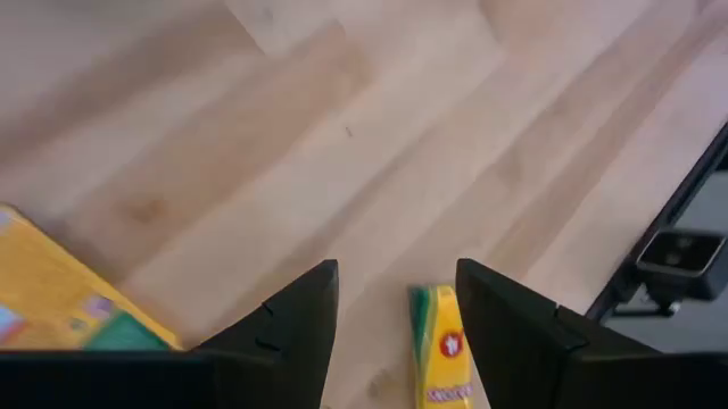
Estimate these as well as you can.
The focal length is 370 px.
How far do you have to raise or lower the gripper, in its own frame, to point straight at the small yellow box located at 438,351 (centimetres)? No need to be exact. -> The up/down move of the end effector in its own frame that lines it up with the small yellow box located at 438,351 is 9 centimetres down.
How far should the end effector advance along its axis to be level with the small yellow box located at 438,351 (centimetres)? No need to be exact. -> 7 centimetres.
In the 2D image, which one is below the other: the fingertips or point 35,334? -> Point 35,334 appears below the fingertips in the 2D image.
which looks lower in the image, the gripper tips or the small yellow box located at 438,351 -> In the image, the small yellow box located at 438,351 appears lower than the gripper tips.
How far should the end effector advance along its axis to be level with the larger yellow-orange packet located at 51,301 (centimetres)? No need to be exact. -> 4 centimetres.
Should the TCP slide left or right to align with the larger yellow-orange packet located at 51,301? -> It's left for the larger yellow-orange packet located at 51,301.
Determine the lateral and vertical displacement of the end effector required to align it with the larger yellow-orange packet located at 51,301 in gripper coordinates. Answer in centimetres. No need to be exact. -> The in-plane displacement from the gripper axis to the larger yellow-orange packet located at 51,301 amounts to 15 centimetres to the left and 4 centimetres down.
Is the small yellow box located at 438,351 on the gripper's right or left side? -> Hmm, right.
